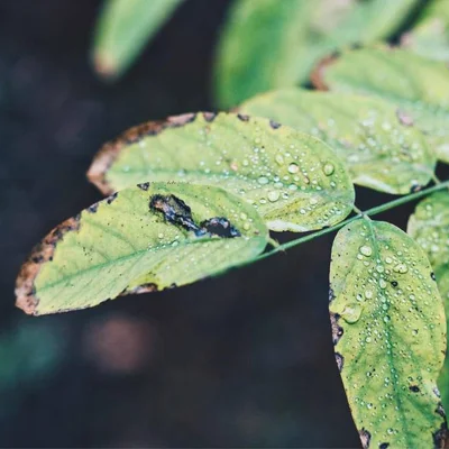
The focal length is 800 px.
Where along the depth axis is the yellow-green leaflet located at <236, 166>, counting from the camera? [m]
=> 0.122 m.
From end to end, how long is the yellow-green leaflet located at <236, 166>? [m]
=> 0.038 m.
